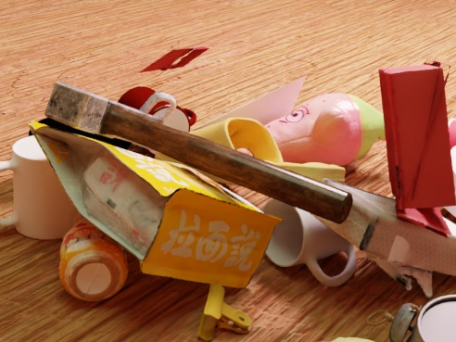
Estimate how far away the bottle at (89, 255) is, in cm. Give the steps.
Edge pixels: (84, 219), (84, 301)
True size ≈ 7.8 cm
Apparent size = 301 − 219 = 82 px
Focal length ≈ 850 px
Distance = focal length × true size ÷ apparent size = 850 × 7.8 ÷ 82 = 80.9 cm
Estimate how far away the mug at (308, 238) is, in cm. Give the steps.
Edge pixels: (262, 210), (355, 248)
True size ≈ 10.3 cm
Apparent size = √((355 − 262)² + (248 − 210)²) = 100 px
Distance = focal length × true size ÷ apparent size = 850 × 10.3 ÷ 100 = 87.5 cm
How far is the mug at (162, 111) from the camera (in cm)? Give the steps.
Edge pixels: (125, 91), (195, 123)
True size ≈ 10.2 cm
Apparent size = √((195 − 125)² + (123 − 91)²) = 77 px
Distance = focal length × true size ÷ apparent size = 850 × 10.2 ÷ 77 = 112.6 cm
